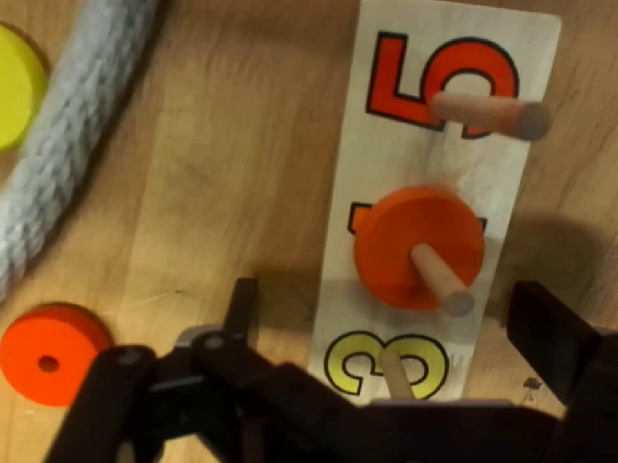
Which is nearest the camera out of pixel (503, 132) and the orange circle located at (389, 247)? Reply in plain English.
Of pixel (503, 132) and the orange circle located at (389, 247), nearest the camera position is pixel (503, 132).
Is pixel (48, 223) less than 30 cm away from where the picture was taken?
yep
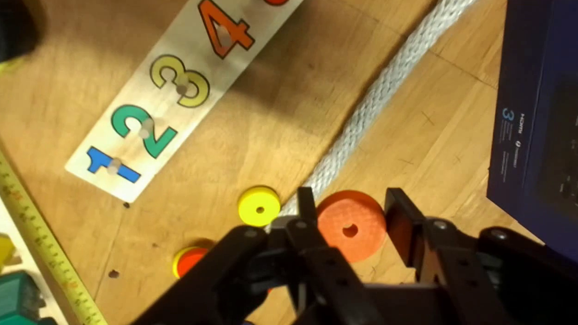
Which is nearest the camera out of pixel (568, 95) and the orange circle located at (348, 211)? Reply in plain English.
Of pixel (568, 95) and the orange circle located at (348, 211), nearest the camera position is the orange circle located at (348, 211).
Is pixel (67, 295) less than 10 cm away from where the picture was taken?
nope
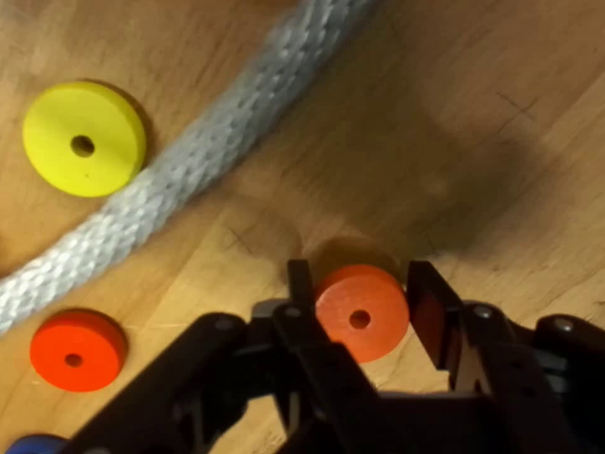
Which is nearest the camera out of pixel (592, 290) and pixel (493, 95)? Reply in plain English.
Of pixel (592, 290) and pixel (493, 95), nearest the camera position is pixel (493, 95).
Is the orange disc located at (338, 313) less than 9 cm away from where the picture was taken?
nope
